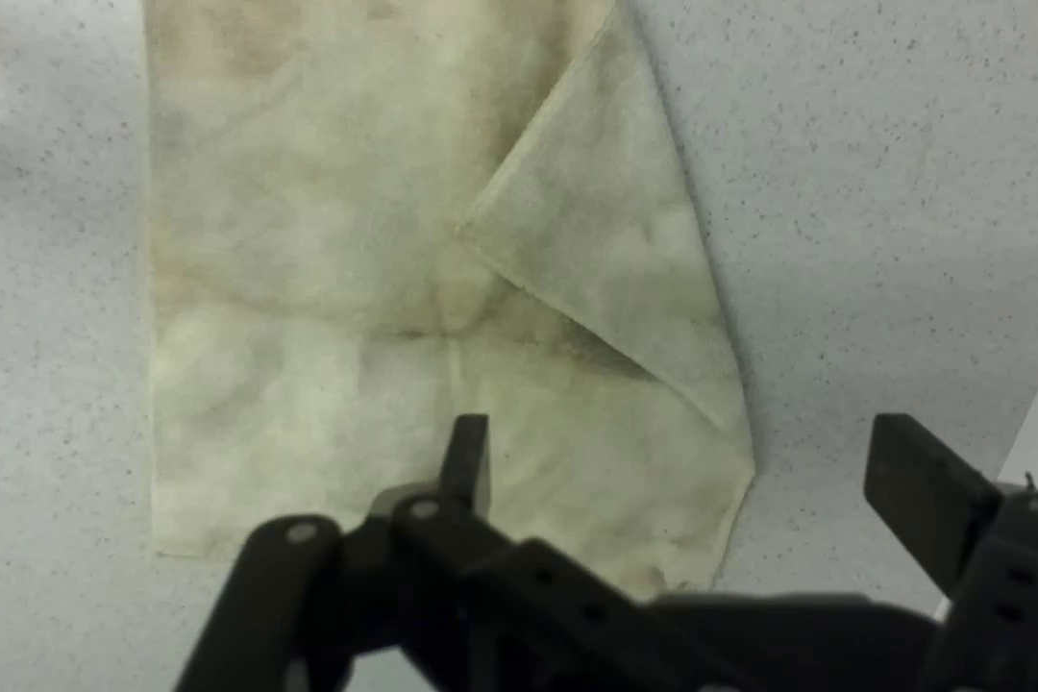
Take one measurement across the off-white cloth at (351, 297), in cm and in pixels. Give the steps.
Real span ≈ 24.0 cm
Edges: (153, 297), (716, 297)
Span in pixels = 716 − 153 = 563 px
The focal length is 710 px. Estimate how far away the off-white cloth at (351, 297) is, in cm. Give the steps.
Distance = focal length × real span ÷ span in pixels = 710 × 24.0 ÷ 563 = 30.3 cm
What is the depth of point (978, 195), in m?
0.308
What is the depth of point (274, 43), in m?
0.261
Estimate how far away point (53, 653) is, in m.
0.369
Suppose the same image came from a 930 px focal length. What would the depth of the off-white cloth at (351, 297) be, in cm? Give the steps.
Distance = focal length × real span ÷ span in pixels = 930 × 24.0 ÷ 563 = 39.6 cm
